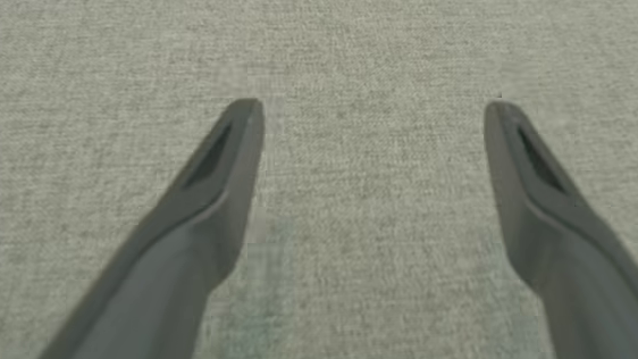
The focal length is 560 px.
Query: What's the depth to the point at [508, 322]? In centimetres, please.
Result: The camera is separated from the point at [508, 322] by 11.7 centimeters.
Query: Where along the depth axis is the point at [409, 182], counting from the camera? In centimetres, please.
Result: From the viewpoint of this photo, the point at [409, 182] is 13.7 centimeters away.
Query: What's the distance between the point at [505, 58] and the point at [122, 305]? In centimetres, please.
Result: The Euclidean distance from the point at [505, 58] to the point at [122, 305] measures 13.7 centimeters.
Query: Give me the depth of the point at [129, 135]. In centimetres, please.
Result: The z-distance from the camera to the point at [129, 135] is 14.4 centimeters.
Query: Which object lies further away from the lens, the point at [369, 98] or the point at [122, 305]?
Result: Of the point at [369, 98] and the point at [122, 305], the camera is farther from the point at [369, 98].
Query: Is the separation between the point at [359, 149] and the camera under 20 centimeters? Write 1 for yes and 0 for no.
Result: 1
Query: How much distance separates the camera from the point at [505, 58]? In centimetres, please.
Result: The point at [505, 58] has a depth from the camera of 16.6 centimeters.
